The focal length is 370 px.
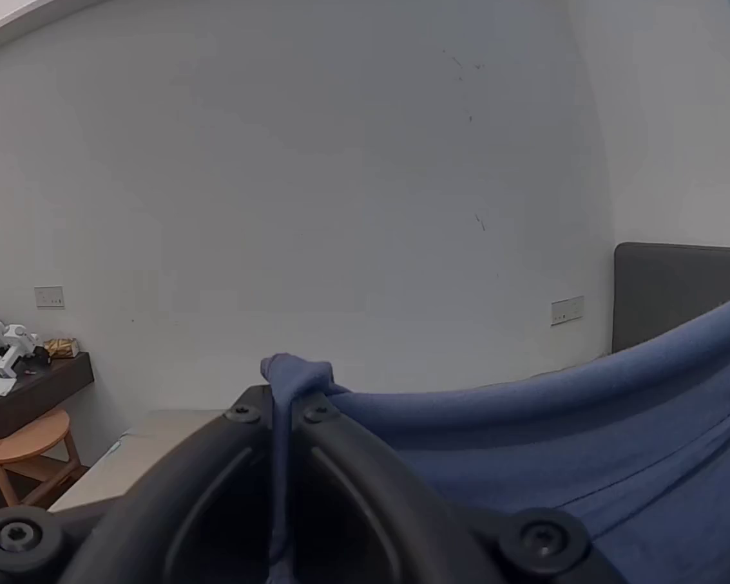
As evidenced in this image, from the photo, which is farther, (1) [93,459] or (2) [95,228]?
(1) [93,459]

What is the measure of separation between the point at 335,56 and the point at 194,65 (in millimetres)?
552

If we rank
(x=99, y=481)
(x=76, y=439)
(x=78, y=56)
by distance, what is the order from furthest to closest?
(x=76, y=439) > (x=78, y=56) > (x=99, y=481)

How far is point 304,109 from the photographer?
1.19 metres

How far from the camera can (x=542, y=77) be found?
127.2 centimetres

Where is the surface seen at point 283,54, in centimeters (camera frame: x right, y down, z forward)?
(-27.1, -88.1, 113.9)

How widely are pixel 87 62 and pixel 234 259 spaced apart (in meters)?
1.12

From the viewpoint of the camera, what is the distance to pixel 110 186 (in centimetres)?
113.9

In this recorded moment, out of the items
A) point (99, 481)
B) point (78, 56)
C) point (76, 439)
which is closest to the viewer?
point (99, 481)

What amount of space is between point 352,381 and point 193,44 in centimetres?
145.8

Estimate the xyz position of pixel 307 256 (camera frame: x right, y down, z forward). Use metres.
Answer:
(-0.201, -0.124, 1.277)

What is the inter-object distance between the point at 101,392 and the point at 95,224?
29.23 inches

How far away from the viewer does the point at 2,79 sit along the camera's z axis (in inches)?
36.76

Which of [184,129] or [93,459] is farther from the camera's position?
[93,459]

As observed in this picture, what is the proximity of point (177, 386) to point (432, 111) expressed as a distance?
1.45m

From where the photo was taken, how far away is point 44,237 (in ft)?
3.71

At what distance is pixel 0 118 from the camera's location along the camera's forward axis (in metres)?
0.98

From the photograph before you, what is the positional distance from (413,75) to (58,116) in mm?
1518

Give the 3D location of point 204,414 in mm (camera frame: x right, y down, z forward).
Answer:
(-598, 501, 1299)

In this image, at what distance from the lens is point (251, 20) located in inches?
43.13

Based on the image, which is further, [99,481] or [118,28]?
[118,28]

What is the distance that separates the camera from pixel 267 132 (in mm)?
1184

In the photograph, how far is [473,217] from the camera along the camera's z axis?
132.5 centimetres
